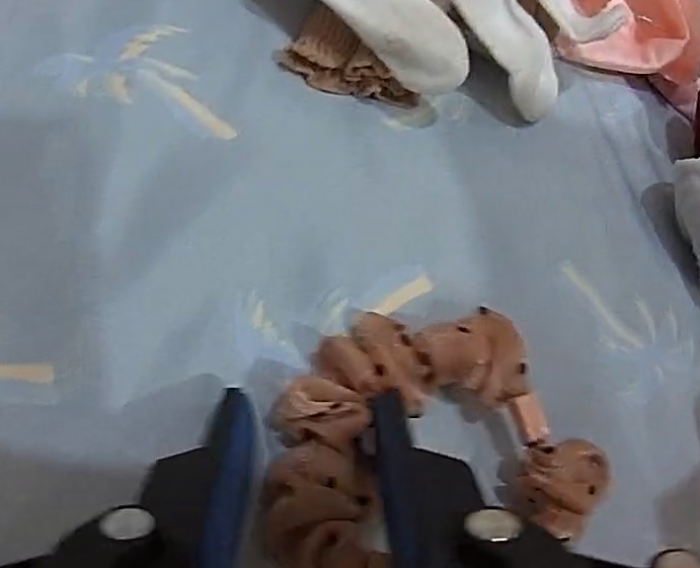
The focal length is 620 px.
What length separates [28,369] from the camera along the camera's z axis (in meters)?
0.116

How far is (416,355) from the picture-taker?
0.440 ft

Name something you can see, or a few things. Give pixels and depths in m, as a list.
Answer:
- tan scrunchie (322, 494): 0.114 m

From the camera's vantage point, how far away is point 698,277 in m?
0.184

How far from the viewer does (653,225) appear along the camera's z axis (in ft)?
0.614

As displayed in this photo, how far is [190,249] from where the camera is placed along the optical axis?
0.138 metres

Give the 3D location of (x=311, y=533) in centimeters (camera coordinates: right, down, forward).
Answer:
(-0.7, 4.7, 11.1)

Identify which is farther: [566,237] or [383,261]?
[566,237]

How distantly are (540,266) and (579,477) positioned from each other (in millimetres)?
60

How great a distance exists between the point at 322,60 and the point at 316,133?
23 millimetres

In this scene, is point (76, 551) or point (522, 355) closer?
point (76, 551)

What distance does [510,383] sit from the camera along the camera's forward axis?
13.6 cm

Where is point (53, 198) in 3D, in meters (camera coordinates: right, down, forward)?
(-0.069, -0.019, 0.133)

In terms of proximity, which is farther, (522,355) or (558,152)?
(558,152)

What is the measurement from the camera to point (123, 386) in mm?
120

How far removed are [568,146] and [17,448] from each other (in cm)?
17.7

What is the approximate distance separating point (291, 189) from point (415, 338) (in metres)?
0.049

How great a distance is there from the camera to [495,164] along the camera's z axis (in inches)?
6.96
